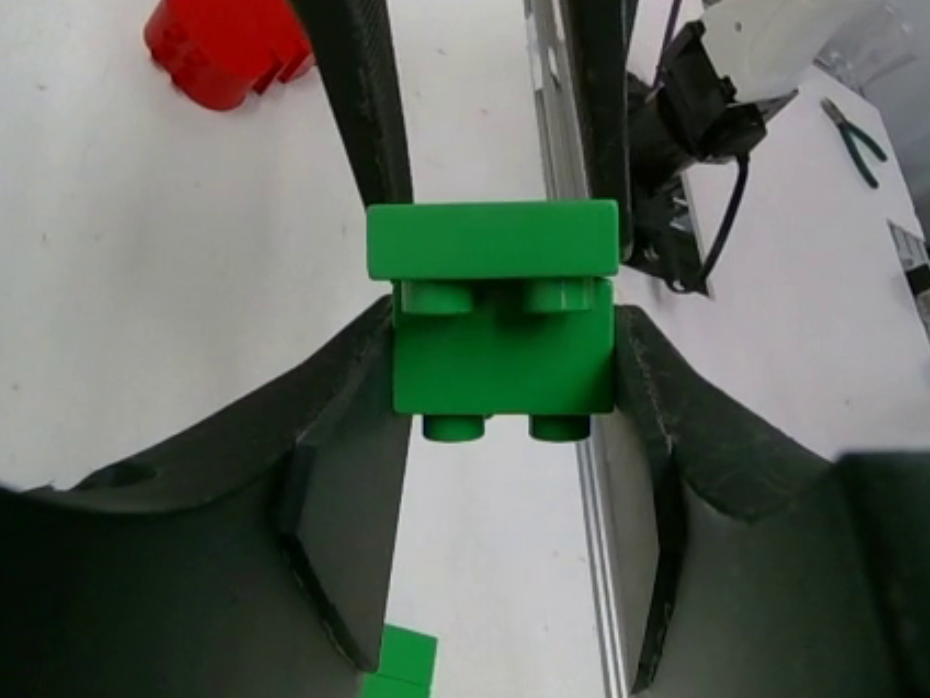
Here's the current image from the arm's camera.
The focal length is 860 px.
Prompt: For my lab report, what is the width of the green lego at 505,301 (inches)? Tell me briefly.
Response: Measured across, the green lego at 505,301 comes to 1.2 inches.

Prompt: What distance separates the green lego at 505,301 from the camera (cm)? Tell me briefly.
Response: The green lego at 505,301 has a depth from the camera of 12.1 centimeters.

